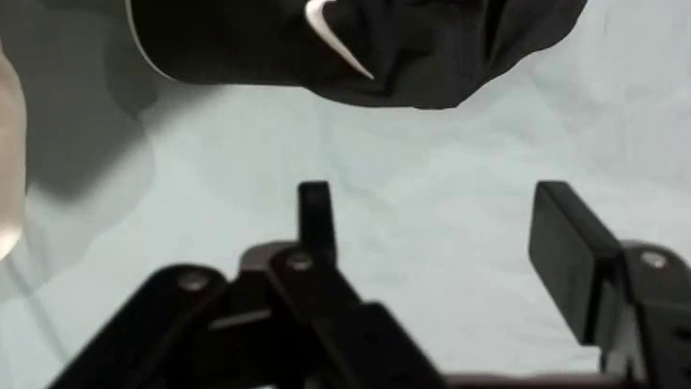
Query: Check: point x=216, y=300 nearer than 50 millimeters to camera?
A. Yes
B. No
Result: B
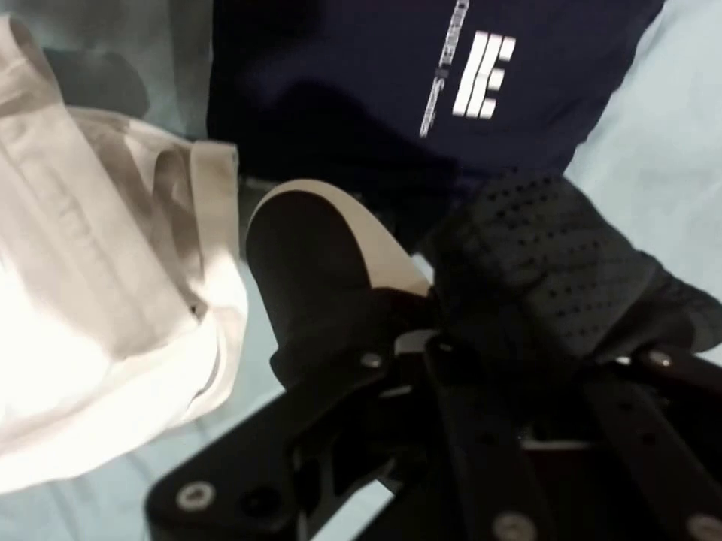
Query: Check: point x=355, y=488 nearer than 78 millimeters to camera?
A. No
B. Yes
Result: A
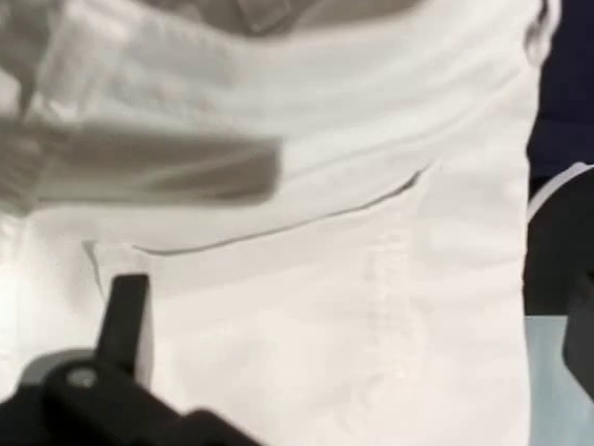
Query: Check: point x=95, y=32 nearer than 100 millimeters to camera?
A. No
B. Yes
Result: A
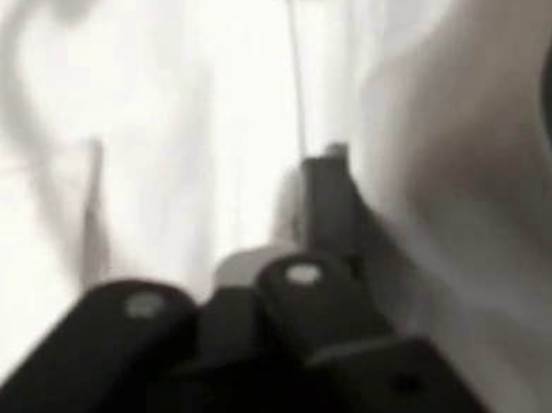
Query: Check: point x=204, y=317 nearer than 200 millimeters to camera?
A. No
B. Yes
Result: B
